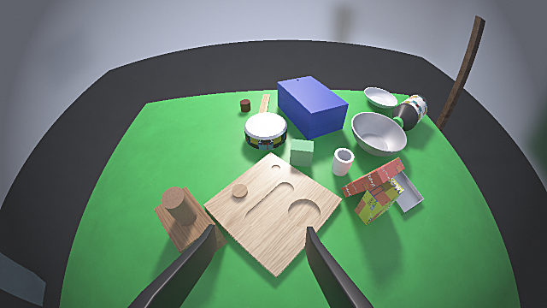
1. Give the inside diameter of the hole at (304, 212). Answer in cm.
4.8
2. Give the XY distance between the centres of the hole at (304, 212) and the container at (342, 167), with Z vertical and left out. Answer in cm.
11.5
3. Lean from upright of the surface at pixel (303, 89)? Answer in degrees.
90
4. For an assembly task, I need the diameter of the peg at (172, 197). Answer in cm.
2.7
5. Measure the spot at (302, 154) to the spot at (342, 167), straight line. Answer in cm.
7.1
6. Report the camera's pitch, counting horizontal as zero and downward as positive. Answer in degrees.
46
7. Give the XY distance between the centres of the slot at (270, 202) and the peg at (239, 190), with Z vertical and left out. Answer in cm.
5.1
